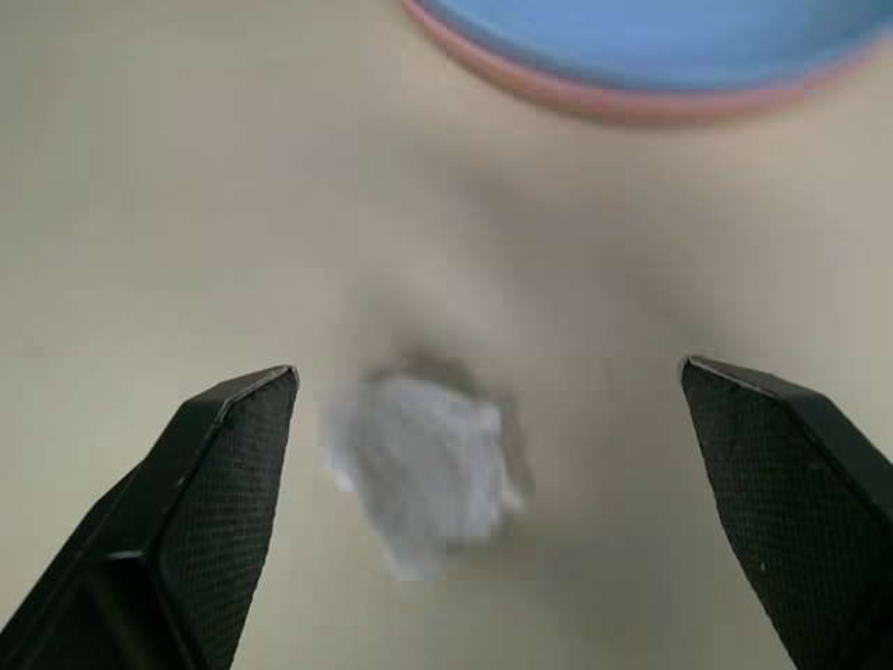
- For my lab report, what is the width of the small white scrap located at (410, 461)? Report lengths in cm. Roughly is fine. Just the number.
= 4
- How far from the camera would you say the small white scrap located at (410, 461) is? Report lengths in cm. Roughly is fine. Just the number.
= 15
